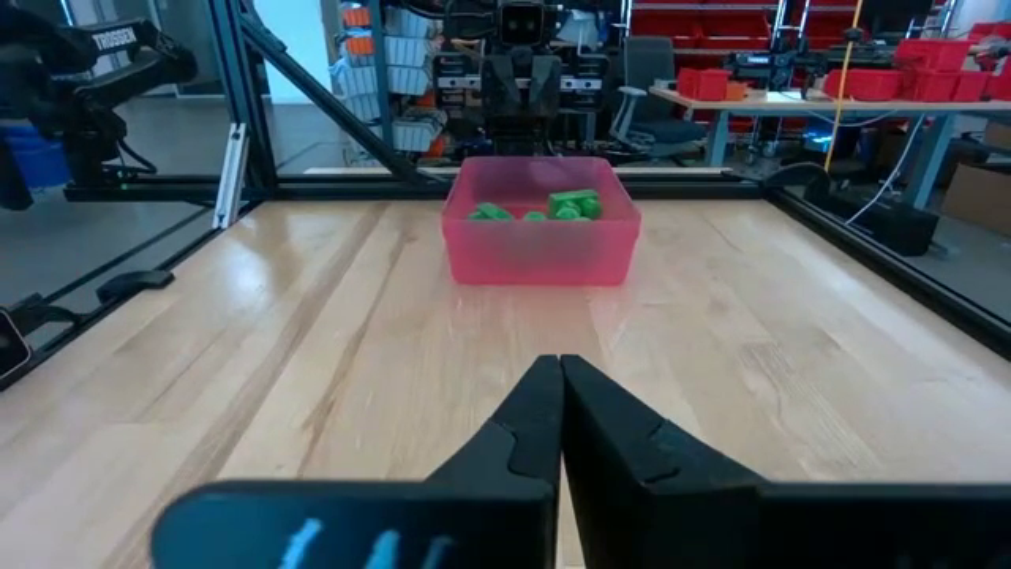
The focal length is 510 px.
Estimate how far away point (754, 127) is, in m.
4.164
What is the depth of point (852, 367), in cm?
37.2
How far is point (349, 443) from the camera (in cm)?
30.2
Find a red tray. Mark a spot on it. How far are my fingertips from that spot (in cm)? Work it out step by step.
Where the fingertips would meet: at (558, 375), depth ≈ 10.9 cm
Red tray: at (542, 252), depth ≈ 46.6 cm
Forward = object depth - fingertip depth = 46.6 - 10.9 = 35.7 cm
Right of the fingertips ≈ 2.0 cm
Down from the fingertips ≈ -5.2 cm
Distance = sqrt(forward^2 + right^2 + down^2) = sqrt(35.7^2 + 2.0^2 + (-5.2)^2) = 36.1 cm
